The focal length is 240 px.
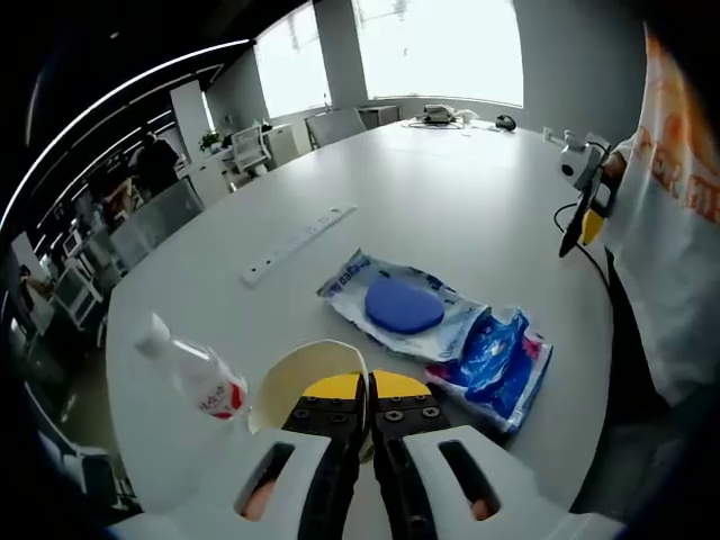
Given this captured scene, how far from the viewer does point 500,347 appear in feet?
0.711

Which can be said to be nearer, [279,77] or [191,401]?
[191,401]

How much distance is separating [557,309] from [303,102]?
3.863 meters

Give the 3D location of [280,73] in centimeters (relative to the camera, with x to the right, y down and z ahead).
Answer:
(-138.4, -311.0, 267.8)

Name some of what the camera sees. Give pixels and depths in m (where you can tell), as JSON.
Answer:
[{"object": "blue disc", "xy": [403, 306], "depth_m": 0.297}, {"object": "white power strip", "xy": [298, 242], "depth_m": 0.464}, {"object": "plastic water bottle", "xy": [194, 371]}, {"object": "cream paper cup", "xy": [295, 377], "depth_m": 0.120}, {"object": "crumpled blue wrapper", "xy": [495, 354], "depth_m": 0.210}]

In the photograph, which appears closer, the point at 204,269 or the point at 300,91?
the point at 204,269

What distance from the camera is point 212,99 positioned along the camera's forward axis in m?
3.946

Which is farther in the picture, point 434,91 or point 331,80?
point 331,80

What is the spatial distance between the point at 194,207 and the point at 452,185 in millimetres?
978

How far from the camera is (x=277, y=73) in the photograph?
2699 mm

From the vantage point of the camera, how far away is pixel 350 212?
52.4 cm

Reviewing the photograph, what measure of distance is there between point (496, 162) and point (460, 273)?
1.982 ft

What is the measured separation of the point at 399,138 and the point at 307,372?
1.128 meters

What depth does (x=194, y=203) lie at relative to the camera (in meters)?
0.784

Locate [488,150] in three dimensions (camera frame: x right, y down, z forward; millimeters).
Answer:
(500, -482, 798)

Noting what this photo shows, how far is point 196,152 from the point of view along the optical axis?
363.2 centimetres

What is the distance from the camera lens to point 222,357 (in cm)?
28.4

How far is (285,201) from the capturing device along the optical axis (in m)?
0.632
